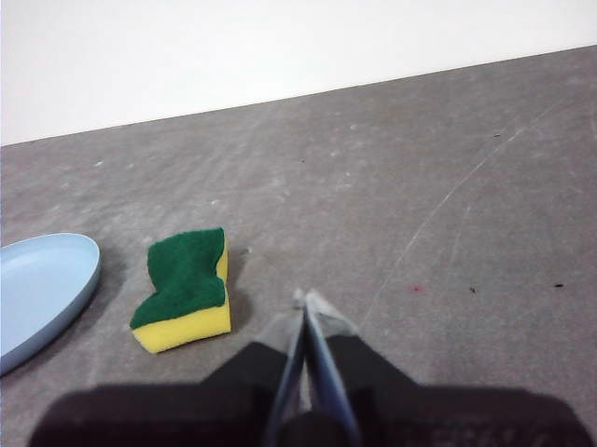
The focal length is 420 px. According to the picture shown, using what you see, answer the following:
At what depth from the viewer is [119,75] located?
0.81 meters

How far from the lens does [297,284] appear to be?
0.33 m

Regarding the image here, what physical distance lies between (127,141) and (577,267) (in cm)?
72.6

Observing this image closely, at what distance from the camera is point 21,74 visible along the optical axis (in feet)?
2.76

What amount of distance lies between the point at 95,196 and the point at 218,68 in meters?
0.34

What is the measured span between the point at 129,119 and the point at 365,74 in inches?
18.98

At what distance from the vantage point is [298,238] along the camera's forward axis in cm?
38.6

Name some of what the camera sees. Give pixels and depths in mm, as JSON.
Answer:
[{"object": "sponge", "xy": [185, 288], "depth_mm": 305}]

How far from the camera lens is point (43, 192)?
63.8cm

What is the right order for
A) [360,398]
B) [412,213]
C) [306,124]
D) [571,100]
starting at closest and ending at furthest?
[360,398] → [412,213] → [571,100] → [306,124]

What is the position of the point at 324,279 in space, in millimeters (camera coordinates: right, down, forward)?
(14, 46, 331)

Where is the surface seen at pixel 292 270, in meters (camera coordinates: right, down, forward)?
(-0.011, 0.040, 0.349)

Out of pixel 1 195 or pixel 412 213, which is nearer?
pixel 412 213

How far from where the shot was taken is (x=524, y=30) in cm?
66.3

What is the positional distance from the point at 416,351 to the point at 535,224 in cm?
15.4

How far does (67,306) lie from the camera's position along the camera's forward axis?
1.081 feet

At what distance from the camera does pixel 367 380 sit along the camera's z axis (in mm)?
81

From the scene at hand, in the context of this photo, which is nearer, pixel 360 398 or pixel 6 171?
pixel 360 398
